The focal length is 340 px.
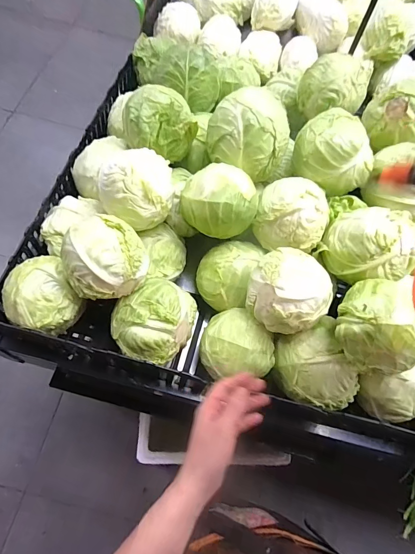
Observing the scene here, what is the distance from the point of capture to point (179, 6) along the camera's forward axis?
89.1cm

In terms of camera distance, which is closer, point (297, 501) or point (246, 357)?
point (246, 357)

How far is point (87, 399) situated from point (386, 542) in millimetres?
1215

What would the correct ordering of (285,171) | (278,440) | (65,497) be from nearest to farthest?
(285,171), (65,497), (278,440)

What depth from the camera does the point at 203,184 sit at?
542 mm

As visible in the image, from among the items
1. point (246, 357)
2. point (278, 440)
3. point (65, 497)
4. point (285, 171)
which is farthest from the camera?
point (278, 440)

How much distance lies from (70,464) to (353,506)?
3.535 feet

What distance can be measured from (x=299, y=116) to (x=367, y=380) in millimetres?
587

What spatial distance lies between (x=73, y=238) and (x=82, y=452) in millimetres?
1096

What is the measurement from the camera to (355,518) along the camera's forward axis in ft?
4.175

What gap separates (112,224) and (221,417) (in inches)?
12.00

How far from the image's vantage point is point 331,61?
678 millimetres

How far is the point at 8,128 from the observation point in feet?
5.714

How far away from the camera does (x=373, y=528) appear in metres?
1.254

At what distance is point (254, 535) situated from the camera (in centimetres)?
41.5

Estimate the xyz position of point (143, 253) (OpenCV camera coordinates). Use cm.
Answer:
(-9.9, -3.6, 52.1)

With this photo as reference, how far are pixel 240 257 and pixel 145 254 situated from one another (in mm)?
161

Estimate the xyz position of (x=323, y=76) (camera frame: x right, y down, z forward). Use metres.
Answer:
(0.234, -0.402, 0.683)

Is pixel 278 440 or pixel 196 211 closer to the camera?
pixel 196 211

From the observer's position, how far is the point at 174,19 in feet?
2.825

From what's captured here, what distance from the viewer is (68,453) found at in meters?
1.268

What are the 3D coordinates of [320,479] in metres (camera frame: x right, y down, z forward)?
(0.440, 0.788, 1.326)

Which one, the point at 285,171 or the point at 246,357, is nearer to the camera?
the point at 246,357
